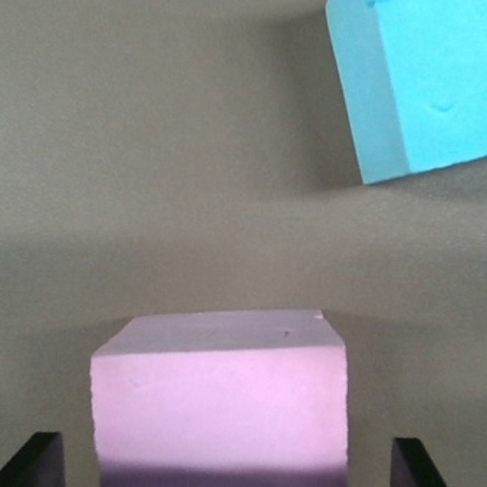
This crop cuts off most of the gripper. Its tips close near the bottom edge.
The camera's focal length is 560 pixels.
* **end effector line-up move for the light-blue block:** right: 2in and up: 5in
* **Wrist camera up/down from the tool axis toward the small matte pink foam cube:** up
